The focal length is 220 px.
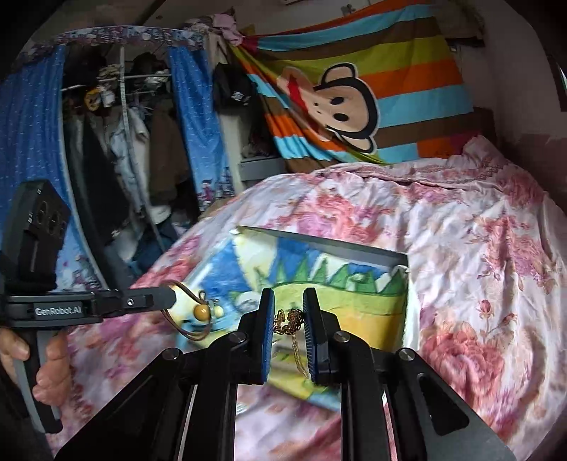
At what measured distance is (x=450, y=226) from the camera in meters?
0.483

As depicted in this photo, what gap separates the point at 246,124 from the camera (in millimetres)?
1429

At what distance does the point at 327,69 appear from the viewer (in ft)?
3.651

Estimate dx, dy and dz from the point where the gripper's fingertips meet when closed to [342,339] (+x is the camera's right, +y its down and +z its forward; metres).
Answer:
(0.022, 0.004, -0.051)

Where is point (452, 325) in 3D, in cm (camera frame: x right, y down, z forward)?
(24.8, 12.6, 23.2)

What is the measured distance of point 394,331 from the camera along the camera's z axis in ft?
0.816

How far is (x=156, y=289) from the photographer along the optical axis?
145 mm

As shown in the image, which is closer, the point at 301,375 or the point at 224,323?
the point at 301,375

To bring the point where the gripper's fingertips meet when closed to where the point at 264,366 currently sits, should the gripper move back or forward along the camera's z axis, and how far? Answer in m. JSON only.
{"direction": "back", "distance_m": 0.061}

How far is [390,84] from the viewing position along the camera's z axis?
1.051 metres

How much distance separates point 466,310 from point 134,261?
147.9cm

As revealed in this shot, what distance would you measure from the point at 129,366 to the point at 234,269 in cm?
27.7

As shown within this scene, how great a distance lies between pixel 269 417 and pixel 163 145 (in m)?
1.154

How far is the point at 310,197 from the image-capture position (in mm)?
620

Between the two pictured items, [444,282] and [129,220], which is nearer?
[444,282]

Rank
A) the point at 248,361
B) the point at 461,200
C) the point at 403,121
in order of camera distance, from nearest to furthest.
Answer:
1. the point at 248,361
2. the point at 461,200
3. the point at 403,121

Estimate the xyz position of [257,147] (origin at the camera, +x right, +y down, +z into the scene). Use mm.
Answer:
(-187, -635, 1404)

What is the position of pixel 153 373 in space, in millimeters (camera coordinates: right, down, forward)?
(-44, 45, 53)

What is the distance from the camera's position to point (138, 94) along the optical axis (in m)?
0.841

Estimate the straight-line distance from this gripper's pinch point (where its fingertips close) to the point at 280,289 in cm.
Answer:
23.3

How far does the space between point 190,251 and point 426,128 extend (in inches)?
59.89

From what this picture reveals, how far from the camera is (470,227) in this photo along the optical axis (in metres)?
0.447

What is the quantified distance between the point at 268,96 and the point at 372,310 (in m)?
1.349

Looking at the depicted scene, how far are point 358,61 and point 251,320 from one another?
1.616 meters

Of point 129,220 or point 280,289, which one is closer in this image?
point 280,289

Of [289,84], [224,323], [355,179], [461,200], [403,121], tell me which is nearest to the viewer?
[224,323]

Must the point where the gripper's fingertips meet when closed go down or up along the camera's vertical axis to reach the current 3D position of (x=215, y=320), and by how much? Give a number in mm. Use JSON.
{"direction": "down", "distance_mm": 81}
